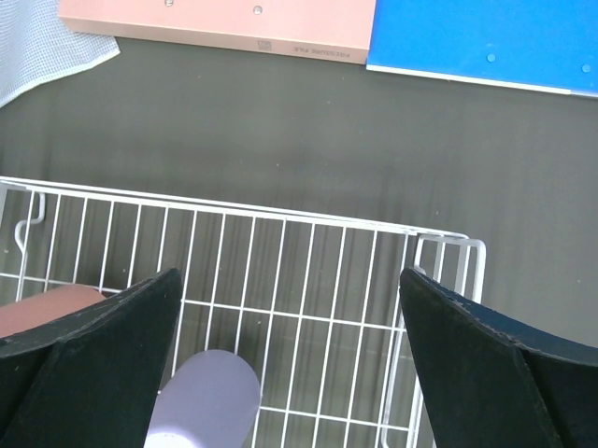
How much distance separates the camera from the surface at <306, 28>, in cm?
It's roughly 34.0 cm from the lens.
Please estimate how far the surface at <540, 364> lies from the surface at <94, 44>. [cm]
Looks like 45.7 cm.
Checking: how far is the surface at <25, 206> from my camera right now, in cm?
The depth is 38.0 cm.
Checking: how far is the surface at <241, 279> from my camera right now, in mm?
Somewhere near 363 mm.
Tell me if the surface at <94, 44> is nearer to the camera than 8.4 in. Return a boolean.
False
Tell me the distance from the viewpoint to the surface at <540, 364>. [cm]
Roughly 6.4 cm from the viewpoint.
